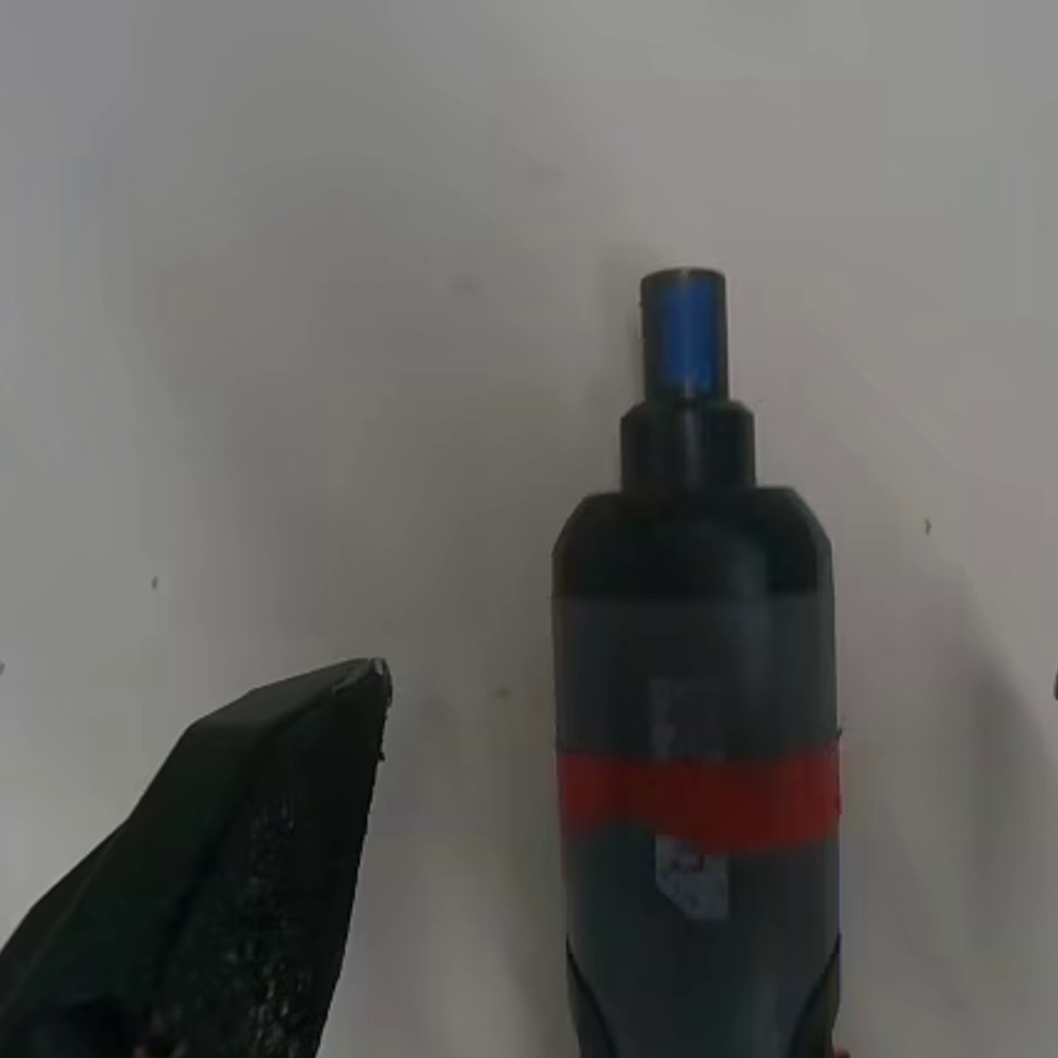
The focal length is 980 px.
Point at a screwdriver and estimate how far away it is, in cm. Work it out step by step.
Pixel: (696, 748)
Edge pixels: (557, 737), (838, 726)
Apparent size = √((838 - 557)² + (737 - 726)²) = 281 px
Real size ≈ 3.1 cm
Depth = focal length × real size / apparent size = 980 × 3.1 / 281 = 10.8 cm
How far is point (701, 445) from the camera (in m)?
0.109
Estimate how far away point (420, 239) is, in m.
0.128
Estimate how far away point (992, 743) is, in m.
0.125
